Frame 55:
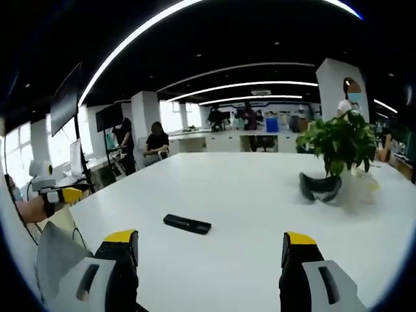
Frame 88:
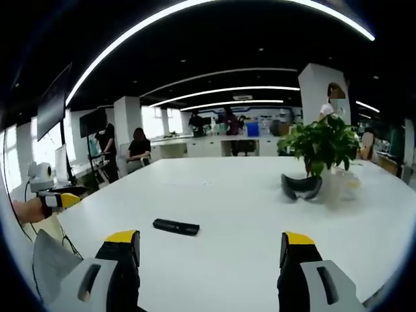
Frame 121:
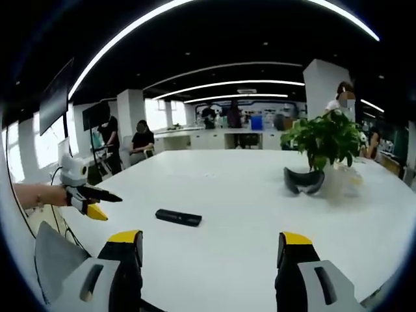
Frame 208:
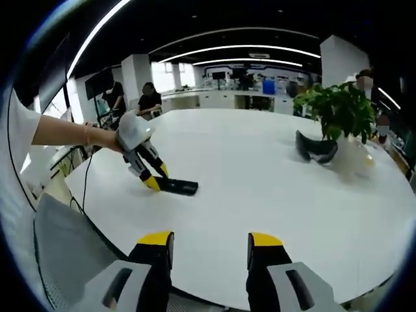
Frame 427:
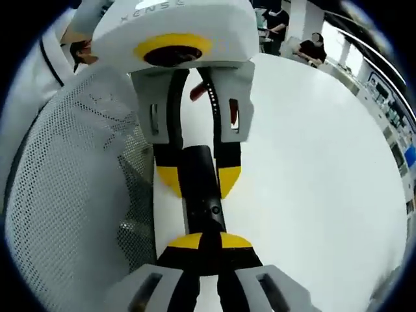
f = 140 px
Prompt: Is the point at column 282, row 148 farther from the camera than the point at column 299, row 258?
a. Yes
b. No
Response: a

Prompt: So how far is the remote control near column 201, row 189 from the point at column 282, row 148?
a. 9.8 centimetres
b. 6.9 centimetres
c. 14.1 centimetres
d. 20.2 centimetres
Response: c

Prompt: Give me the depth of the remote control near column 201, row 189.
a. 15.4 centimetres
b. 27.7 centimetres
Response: a

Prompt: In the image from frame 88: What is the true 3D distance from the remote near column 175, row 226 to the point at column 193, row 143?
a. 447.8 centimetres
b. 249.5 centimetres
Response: b

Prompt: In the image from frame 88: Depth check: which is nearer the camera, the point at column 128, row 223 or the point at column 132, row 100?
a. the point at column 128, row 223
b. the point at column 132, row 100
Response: a

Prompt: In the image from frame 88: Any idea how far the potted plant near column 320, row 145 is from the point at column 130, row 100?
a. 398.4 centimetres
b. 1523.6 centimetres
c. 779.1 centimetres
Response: a

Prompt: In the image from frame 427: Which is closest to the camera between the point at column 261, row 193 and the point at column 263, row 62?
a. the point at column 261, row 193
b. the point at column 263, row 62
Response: a

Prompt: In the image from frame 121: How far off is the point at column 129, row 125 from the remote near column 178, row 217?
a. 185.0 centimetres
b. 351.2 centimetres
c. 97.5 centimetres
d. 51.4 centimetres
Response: b

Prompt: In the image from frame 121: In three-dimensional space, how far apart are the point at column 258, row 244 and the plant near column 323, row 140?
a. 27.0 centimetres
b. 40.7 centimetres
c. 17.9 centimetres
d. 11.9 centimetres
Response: b

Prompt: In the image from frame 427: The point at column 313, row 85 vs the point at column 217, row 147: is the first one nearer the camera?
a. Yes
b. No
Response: b

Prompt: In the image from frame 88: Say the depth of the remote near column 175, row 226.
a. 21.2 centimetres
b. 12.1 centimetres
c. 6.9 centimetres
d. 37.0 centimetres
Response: d

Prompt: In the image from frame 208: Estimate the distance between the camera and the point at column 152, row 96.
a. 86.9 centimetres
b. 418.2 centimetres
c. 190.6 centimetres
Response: c

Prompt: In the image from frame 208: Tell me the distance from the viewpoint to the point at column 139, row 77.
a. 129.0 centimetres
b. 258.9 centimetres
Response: b

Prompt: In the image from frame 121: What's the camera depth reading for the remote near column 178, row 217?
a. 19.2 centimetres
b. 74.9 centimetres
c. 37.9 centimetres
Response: c

